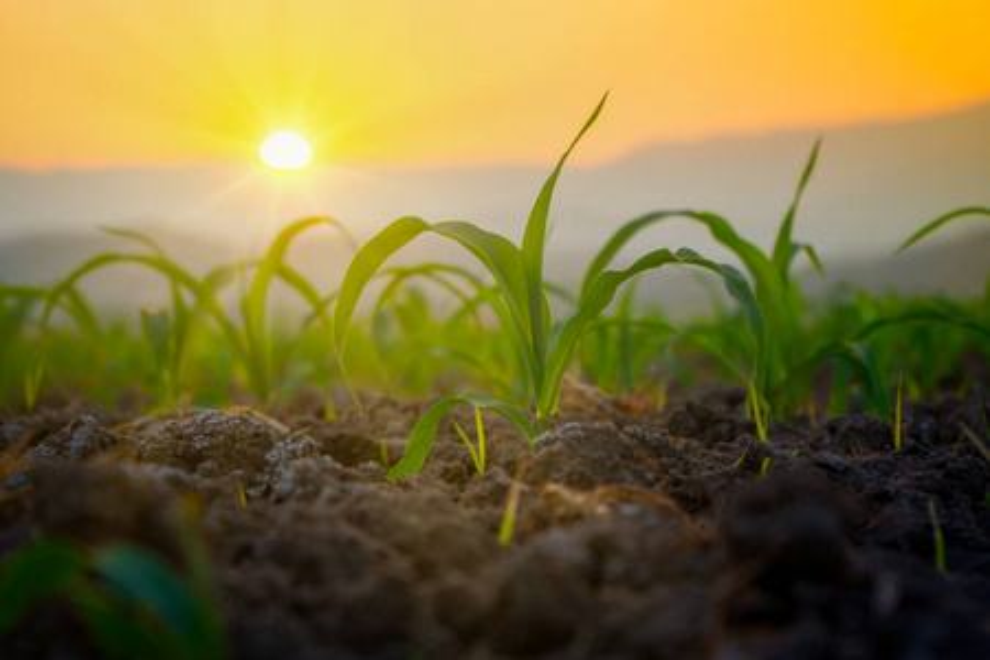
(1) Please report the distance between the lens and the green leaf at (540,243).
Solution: 62.1 centimeters
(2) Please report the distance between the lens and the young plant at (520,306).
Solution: 62.3 centimeters
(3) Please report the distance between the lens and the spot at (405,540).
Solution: 45.3 centimeters
